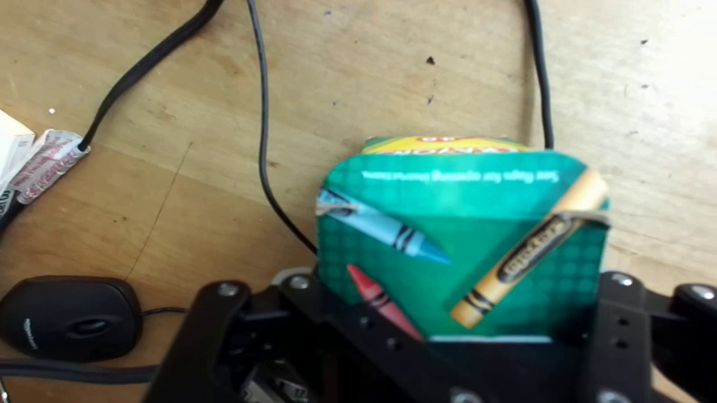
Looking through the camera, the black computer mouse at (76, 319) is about two hundred sixty-three millimetres away.
